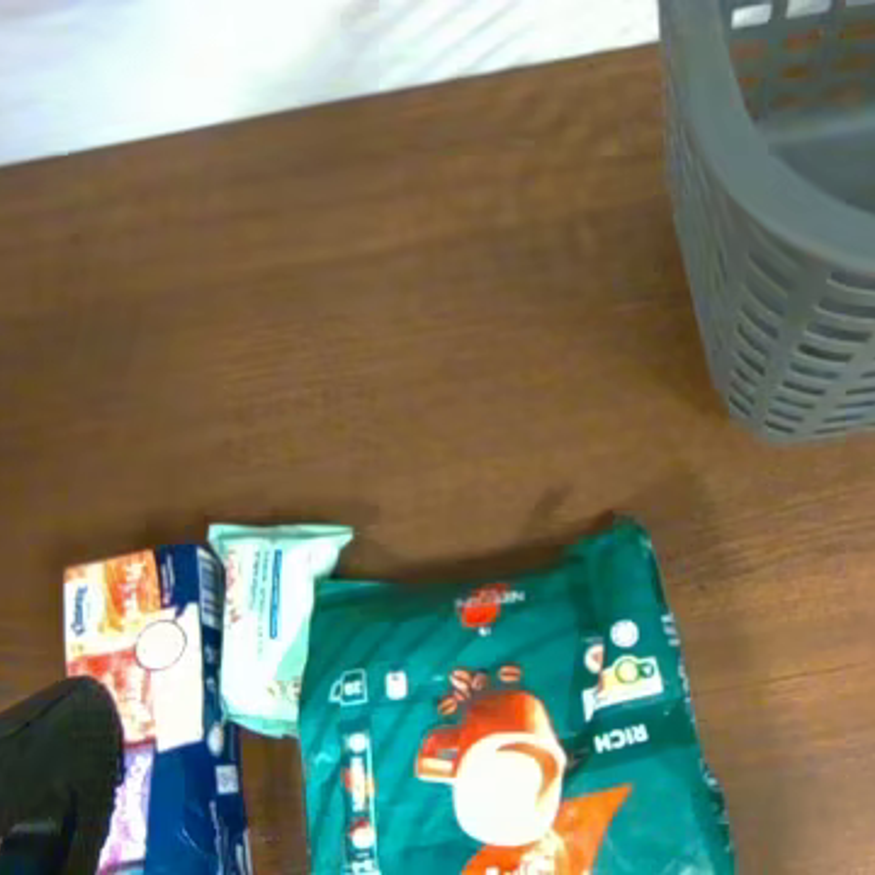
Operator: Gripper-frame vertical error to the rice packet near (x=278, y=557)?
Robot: Down 18.5 cm.
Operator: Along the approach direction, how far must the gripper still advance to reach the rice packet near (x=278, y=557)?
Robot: 30.0 cm.
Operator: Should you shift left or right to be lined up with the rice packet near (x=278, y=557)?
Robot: Left.
